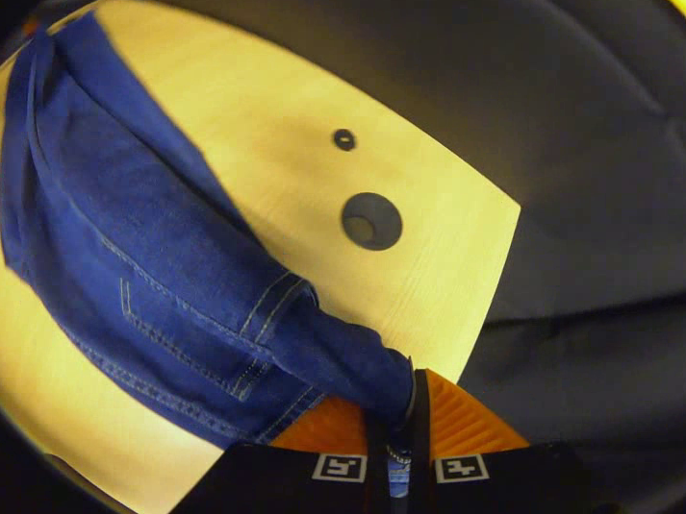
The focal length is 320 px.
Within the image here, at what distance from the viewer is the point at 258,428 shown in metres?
0.139

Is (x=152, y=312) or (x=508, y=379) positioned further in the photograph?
(x=508, y=379)

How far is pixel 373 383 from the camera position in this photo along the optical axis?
11.1 centimetres

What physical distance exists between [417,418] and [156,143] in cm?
24.6

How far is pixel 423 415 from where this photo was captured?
0.094m

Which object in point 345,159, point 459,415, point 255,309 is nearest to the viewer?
point 459,415

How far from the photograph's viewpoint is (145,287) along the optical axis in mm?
149

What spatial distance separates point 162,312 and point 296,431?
0.107 m

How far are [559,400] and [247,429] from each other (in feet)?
1.507

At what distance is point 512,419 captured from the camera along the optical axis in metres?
0.414

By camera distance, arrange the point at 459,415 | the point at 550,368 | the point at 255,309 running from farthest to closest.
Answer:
the point at 550,368 → the point at 255,309 → the point at 459,415

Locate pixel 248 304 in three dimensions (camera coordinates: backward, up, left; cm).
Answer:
(-13.9, -2.5, 4.5)

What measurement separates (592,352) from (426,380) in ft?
1.286

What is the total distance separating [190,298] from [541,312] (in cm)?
49.1

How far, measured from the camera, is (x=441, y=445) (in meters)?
0.074

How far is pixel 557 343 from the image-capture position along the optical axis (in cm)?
38.5

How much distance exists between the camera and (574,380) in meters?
0.334

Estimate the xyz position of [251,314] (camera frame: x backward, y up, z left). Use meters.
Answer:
(-0.137, -0.030, 0.043)

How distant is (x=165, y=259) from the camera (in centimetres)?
14.7

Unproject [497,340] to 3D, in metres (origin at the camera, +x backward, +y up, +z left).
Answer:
(-0.497, -0.180, -0.277)

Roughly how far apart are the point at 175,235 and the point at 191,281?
3.2cm

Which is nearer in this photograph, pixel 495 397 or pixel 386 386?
pixel 386 386
